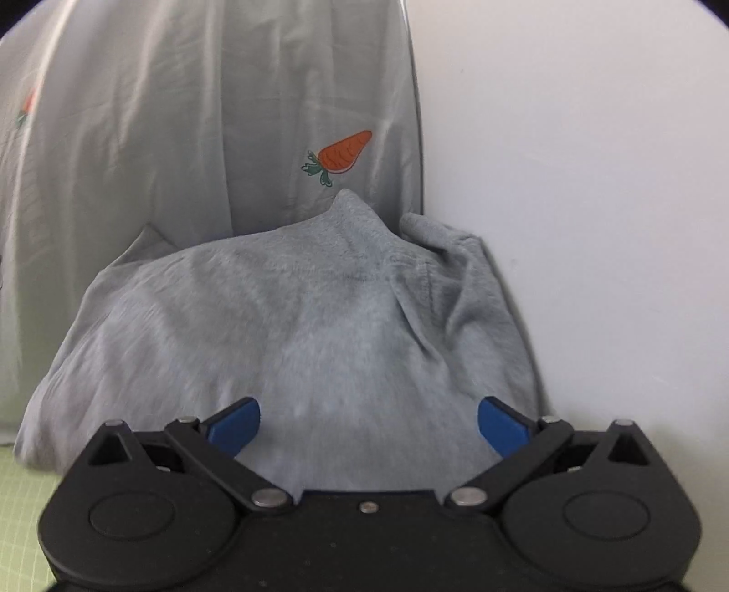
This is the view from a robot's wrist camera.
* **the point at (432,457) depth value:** 15 cm
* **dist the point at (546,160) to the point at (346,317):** 16 cm
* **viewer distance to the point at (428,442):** 15 cm
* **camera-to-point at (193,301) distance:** 20 cm
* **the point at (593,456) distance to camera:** 6 cm
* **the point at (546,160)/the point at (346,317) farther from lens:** The point at (346,317)
